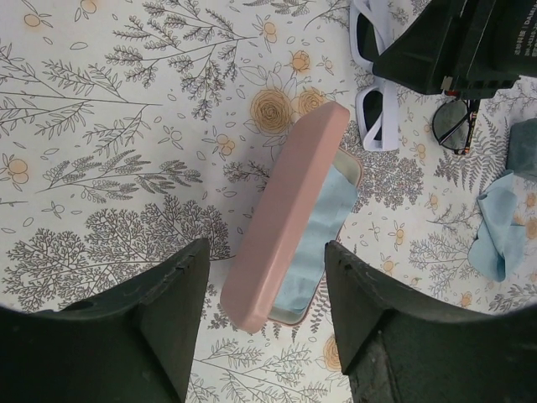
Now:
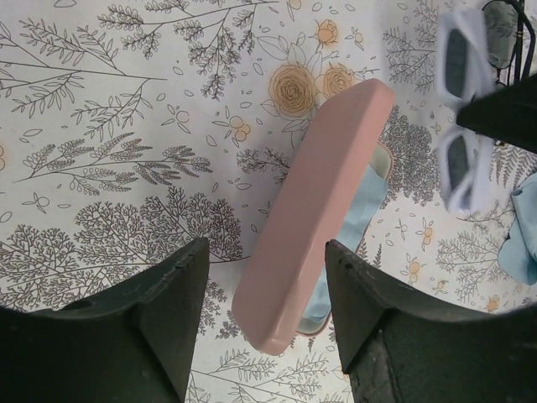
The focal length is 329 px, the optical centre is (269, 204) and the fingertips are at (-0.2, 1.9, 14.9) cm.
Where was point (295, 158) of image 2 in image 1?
[274, 169]
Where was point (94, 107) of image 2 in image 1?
[102, 129]
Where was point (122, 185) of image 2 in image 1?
[125, 194]
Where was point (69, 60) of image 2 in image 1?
[81, 92]
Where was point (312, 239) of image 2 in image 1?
[281, 235]
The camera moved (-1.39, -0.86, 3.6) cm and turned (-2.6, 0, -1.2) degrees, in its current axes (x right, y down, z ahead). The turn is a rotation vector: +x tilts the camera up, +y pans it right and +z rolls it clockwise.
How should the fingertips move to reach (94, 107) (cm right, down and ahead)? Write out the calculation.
Match in image 1: (102, 129)
Lens distortion: small
Corrected for the turn = (102, 129) rotated by (2.6, 0, 1.2) degrees = (102, 110)
Shift in x = 102 − 94 = 8 px, too small to triangulate
Depth ≈ 19.5 cm
Right of the camera = (x − centre x) × depth / focal length = (94 − 269) × 19.5 / 329 = -10.4 cm
Down from the camera = (y − centre y) × depth / focal length = (107 − 204) × 19.5 / 329 = -5.7 cm
Offset = (right, down, depth) − fingertips = (-10.4, -5.7, 19.5) − (-0.2, 1.9, 14.9) = (-10.2, -7.6, 4.6) cm
Would the fingertips close on that exact spot? no
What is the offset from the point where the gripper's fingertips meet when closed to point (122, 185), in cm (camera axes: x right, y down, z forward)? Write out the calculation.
Match in image 1: (125, 194)
Lens distortion: small
Corrected for the turn = (125, 194) rotated by (2.6, 0, 1.2) degrees = (125, 176)
Shift in y = 176 − 185 = -9 px, too small to triangulate
Depth ≈ 20.5 cm
Right of the camera = (x − centre x) × depth / focal length = (122 − 269) × 20.5 / 329 = -9.2 cm
Down from the camera = (y − centre y) × depth / focal length = (185 − 204) × 20.5 / 329 = -1.2 cm
Offset = (right, down, depth) − fingertips = (-9.2, -1.2, 20.5) − (-0.2, 1.9, 14.9) = (-9.0, -3.1, 5.6) cm
Would the fingertips close on that exact spot? no
